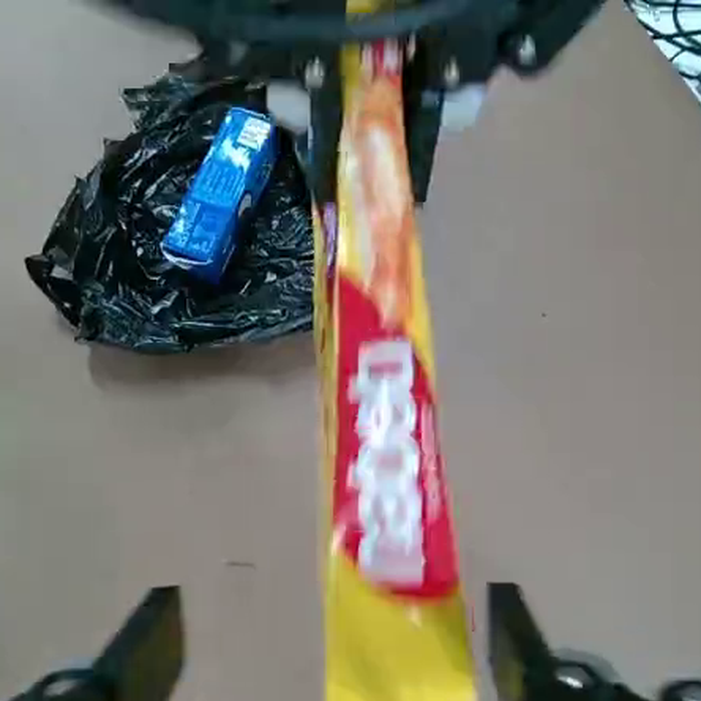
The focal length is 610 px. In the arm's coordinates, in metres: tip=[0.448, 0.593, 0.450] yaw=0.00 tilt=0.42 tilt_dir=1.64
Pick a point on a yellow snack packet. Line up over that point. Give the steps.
Yellow snack packet: pixel (397, 635)
Where the gripper would land: (339, 595)
Gap right in the image: about 0.015 m
Gap up in the image: about -0.007 m
Image right, in the arm's axes = (cos(yaw), sin(yaw)) = (cos(0.00), sin(0.00)) = (1.000, 0.000)
Image up, in the arm's axes = (-sin(yaw), cos(yaw)) = (0.000, 1.000)
Move = gap right * image right + gap up * image up = 0.015 * (1.000, 0.000) + (-0.007) * (0.000, 1.000) = (0.015, -0.007) m
Target = tip + move = (0.448, 0.593) + (0.015, -0.007) = (0.463, 0.586) m
Distance to move = sqrt(0.015^2 + (-0.007)^2) = 0.017 m
Lined up to begin with (within 0.02 m)? 0.017 < 0.02, so yes
